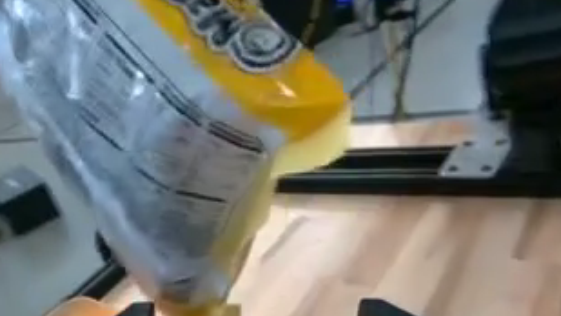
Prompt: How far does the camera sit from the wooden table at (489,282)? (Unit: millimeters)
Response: ~466 mm

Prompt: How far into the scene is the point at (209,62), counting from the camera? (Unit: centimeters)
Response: ~12.4 cm

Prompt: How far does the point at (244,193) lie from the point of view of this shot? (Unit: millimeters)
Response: ~124 mm

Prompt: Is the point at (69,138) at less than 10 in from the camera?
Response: yes

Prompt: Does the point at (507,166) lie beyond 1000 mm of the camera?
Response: no

